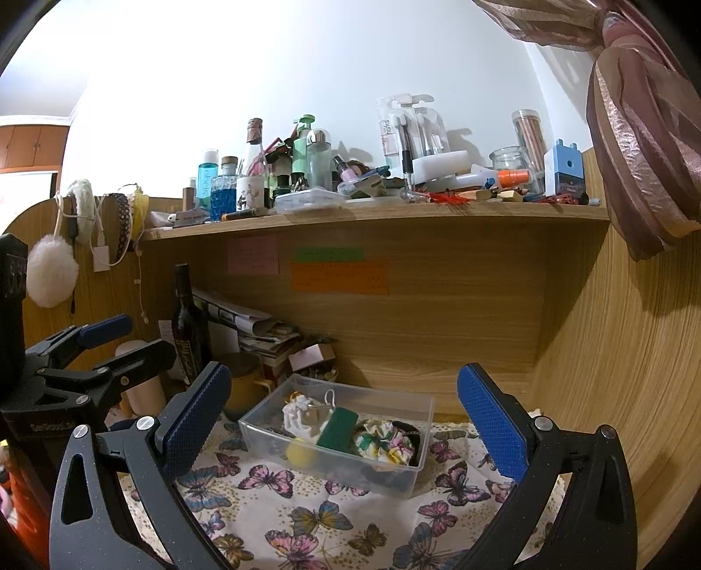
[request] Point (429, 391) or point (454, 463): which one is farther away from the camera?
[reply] point (429, 391)
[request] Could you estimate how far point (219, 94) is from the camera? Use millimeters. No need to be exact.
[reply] 555
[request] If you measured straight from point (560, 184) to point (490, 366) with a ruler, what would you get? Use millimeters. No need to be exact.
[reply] 365
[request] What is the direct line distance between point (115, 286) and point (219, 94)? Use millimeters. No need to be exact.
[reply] 578
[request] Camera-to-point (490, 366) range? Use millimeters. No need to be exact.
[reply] 469
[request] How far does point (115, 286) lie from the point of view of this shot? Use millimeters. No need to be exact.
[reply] 382
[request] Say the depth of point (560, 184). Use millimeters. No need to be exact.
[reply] 245
